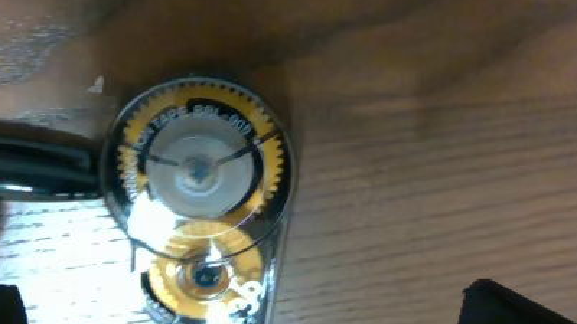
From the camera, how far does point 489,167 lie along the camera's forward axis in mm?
135

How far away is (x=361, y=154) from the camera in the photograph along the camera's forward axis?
5.04 inches

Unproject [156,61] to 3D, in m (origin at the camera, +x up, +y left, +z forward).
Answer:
(0.025, 0.033, 0.112)

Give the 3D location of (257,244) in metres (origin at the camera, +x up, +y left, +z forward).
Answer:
(-0.021, 0.008, 0.118)

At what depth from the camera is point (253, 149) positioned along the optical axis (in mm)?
112

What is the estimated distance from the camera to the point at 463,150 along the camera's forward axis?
0.433 feet

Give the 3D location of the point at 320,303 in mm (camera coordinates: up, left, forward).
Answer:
(-41, -9, 141)

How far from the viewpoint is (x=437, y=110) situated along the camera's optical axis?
0.418ft

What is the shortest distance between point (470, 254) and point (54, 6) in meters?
0.13

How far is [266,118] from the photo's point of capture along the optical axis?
113 mm

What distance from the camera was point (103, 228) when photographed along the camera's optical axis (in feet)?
0.41

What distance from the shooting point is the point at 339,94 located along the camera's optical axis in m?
0.12

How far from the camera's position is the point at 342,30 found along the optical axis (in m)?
0.12

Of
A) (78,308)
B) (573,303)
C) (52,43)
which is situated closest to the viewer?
(52,43)

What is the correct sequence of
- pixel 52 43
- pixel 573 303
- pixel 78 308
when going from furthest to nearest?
pixel 573 303 → pixel 78 308 → pixel 52 43

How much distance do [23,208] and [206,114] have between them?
57 mm

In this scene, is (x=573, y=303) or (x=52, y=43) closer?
(x=52, y=43)

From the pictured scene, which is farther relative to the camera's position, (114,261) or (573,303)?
(573,303)

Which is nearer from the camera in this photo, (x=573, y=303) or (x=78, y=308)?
(x=78, y=308)

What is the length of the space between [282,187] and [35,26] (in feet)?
0.23

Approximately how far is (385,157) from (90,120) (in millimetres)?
78

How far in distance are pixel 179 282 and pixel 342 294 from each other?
49 millimetres

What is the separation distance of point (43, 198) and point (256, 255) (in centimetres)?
5.4
